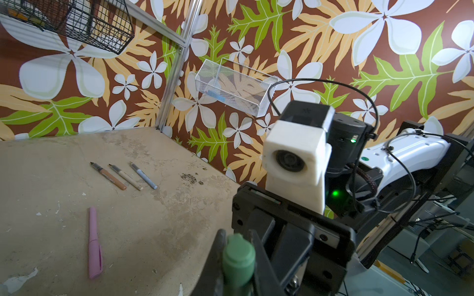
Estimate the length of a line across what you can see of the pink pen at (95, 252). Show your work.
Real size ≈ 12.5 cm
Endpoints: (95, 209), (95, 277)
Size in the image = 277 − 209 = 68 px
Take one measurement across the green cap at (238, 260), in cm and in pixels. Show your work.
Real size ≈ 1.2 cm
Endpoints: (222, 259), (254, 262)
Size in the image = √((254 − 222)² + (262 − 259)²) = 32 px
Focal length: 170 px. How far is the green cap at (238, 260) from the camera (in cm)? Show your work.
Distance = focal length × real size ÷ size in the image = 170 × 1.2 ÷ 32 = 6.4 cm
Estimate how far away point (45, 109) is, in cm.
44.8
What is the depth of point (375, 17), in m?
0.51
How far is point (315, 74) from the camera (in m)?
0.59
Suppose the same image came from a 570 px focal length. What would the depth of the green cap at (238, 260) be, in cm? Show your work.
Distance = focal length × real size ÷ size in the image = 570 × 1.2 ÷ 32 = 21.4 cm
